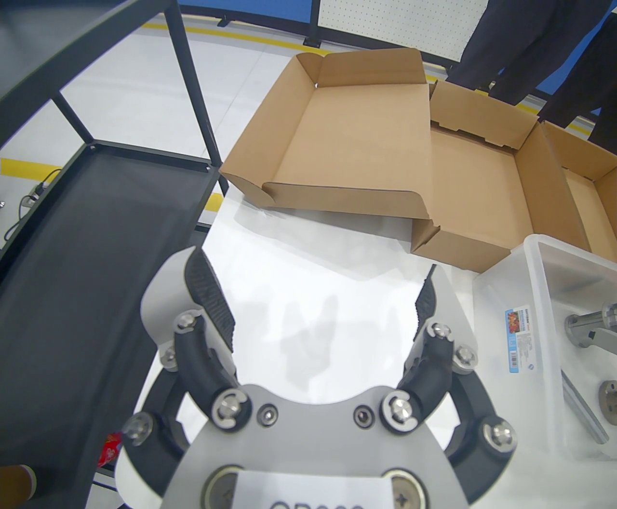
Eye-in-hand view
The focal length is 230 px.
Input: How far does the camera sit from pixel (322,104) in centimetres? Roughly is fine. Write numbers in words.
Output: thirty-nine centimetres
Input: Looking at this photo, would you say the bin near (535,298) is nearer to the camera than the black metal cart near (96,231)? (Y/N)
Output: Y
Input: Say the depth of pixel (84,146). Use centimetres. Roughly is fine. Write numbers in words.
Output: fifty-one centimetres
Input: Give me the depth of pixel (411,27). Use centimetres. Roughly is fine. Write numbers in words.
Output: one hundred thirty-five centimetres
